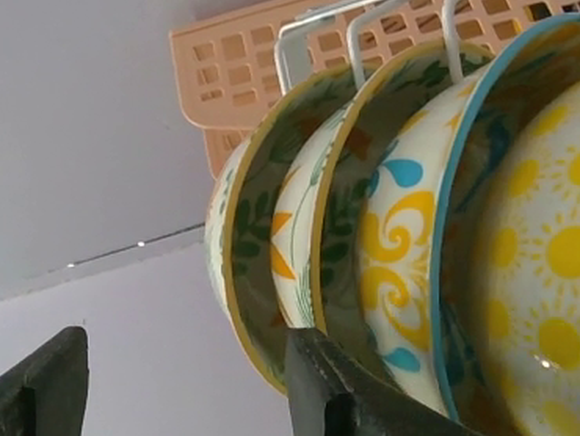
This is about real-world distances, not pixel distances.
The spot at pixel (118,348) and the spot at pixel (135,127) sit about 11.1 inches from each other.
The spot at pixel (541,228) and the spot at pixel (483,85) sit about 1.3 inches from each other.
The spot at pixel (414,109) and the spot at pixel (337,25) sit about 9.4 inches from each other.
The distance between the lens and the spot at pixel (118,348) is 26.9 inches.
